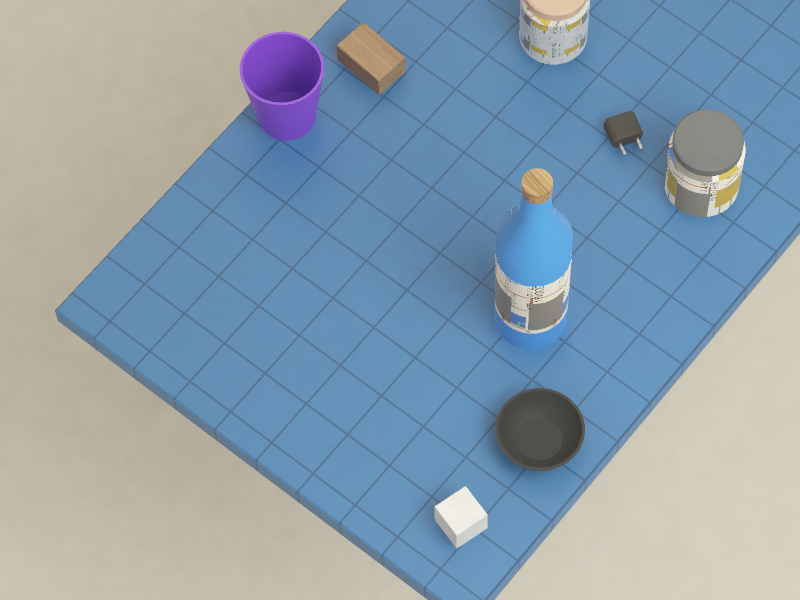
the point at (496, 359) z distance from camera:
3.04 m
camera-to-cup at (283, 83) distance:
3.16 m
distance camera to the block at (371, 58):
3.16 m
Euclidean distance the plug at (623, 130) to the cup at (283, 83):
0.37 m
